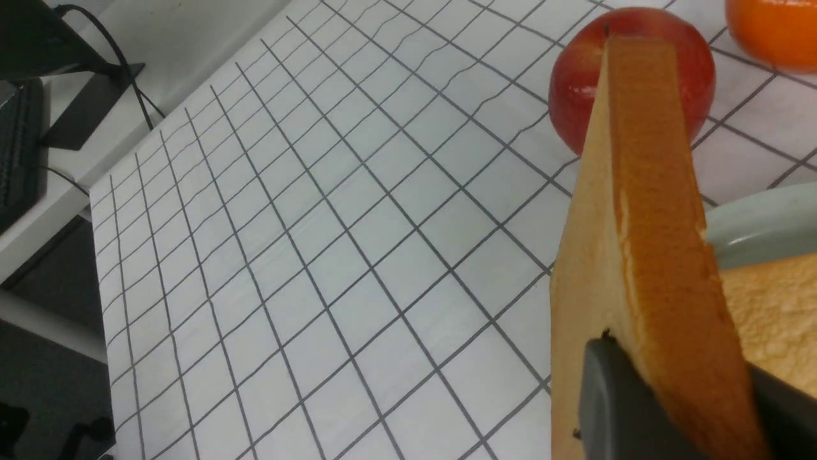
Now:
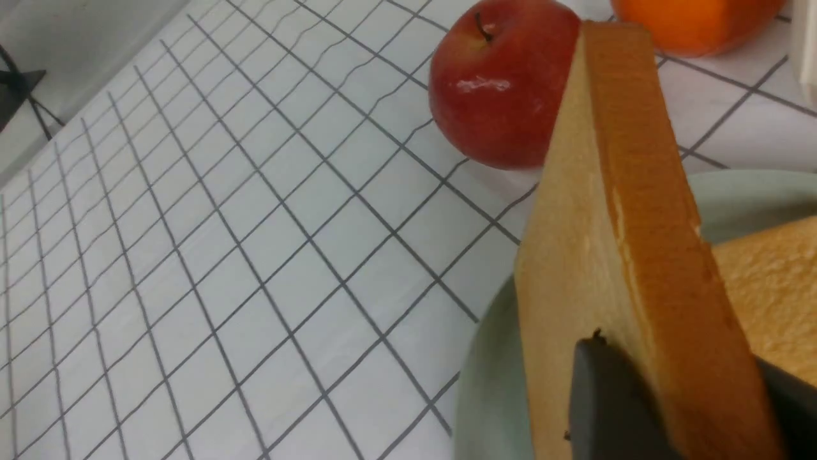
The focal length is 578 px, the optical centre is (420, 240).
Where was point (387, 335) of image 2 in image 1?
[497, 319]
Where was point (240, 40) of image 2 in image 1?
[341, 43]
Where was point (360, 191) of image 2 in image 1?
[465, 187]
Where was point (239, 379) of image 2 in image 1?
[352, 351]
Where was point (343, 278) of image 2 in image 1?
[451, 265]
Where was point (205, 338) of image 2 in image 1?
[319, 313]
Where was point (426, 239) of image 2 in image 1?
[533, 233]
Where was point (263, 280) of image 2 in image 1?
[372, 263]
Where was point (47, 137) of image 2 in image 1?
[148, 124]
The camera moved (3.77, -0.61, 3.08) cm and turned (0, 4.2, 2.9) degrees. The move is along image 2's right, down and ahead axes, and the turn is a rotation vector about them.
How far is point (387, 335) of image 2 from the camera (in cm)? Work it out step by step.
In image 1: (497, 319)
Lens distortion: small
With the camera's turn undone = (497, 319) rotated by (0, -4.2, -2.9) degrees = (458, 316)
Disparity in x = 458 - 387 = 71 px
Pixels from centre = 458 - 420 = 38 px
Depth = (focal length * move right - pixels from centre * move ahead) / disparity = (578 * 3.77 - 38 * 3.08) / 71 = (2179.06 - 117.04) / 71 = 2062.02 / 71 = 29.0 cm
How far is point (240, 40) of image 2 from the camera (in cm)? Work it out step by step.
In image 1: (341, 43)
Lens distortion: small
With the camera's turn undone = (341, 43) rotated by (0, -4.2, -2.9) degrees = (287, 46)
Disparity in x = 287 - 240 = 47 px
Pixels from centre = 287 - 420 = -133 px
Depth = (focal length * move right - pixels from centre * move ahead) / disparity = (578 * 3.77 - (-133) * 3.08) / 47 = (2179.06 - (-409.64)) / 47 = 2588.7 / 47 = 55.1 cm
